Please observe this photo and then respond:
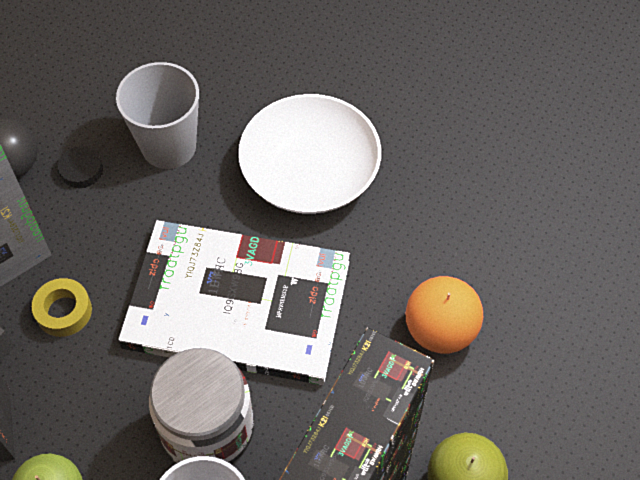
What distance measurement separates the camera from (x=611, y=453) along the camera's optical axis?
0.962 metres

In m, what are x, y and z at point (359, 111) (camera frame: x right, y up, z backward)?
(0.042, 0.137, -1.109)

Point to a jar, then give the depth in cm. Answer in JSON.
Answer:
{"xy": [201, 406], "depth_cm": 88.5}

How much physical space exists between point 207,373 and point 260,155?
0.298 m

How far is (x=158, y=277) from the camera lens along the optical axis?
1034 millimetres

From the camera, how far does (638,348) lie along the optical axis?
1015 mm

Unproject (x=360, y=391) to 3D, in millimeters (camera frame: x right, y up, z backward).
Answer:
(27, -102, -698)

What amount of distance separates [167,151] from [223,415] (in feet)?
1.064

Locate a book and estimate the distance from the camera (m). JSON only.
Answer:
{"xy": [237, 300], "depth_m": 1.021}

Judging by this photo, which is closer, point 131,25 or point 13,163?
point 13,163

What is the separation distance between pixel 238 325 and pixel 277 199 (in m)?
0.151

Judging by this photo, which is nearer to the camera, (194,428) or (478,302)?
(194,428)

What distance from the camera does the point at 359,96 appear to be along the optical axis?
46.05 inches

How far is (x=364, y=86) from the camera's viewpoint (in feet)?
3.860

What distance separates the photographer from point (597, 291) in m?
1.046

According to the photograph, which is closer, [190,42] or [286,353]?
[286,353]

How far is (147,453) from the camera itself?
3.160 feet

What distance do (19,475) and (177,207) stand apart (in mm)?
328

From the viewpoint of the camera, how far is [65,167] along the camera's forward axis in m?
1.107
